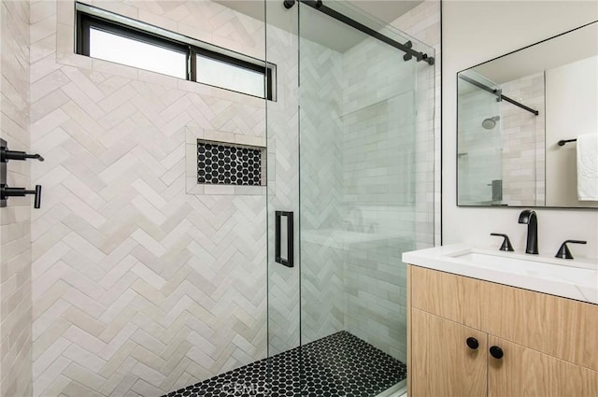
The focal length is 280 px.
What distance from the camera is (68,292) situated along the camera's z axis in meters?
1.56

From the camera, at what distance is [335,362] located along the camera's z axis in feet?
5.09

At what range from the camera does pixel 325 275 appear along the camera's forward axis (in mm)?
1496

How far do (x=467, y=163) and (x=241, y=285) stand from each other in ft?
5.90

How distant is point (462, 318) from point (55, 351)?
2.08m

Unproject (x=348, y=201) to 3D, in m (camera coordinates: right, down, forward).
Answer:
(0.28, 0.02, 1.56)

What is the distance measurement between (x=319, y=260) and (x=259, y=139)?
120 cm

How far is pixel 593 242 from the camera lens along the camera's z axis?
129 cm

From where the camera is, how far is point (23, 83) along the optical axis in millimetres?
1389

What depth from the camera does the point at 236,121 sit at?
2143 millimetres

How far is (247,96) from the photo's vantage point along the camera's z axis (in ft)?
7.18

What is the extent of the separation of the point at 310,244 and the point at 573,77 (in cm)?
150

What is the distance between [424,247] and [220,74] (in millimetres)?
2007

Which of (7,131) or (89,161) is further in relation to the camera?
(89,161)

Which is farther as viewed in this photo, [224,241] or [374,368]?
[224,241]

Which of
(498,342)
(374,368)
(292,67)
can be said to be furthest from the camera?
(374,368)

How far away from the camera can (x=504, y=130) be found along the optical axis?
1.58 metres

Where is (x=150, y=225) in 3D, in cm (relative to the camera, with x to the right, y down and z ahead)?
(-96, 18, 181)

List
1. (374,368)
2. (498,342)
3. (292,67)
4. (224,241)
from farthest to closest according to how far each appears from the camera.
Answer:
1. (224,241)
2. (374,368)
3. (292,67)
4. (498,342)

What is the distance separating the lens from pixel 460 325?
121 centimetres

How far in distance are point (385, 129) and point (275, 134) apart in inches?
28.0

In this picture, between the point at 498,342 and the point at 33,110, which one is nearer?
the point at 498,342

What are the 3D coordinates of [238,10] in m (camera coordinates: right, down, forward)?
(-0.46, -1.44, 2.13)
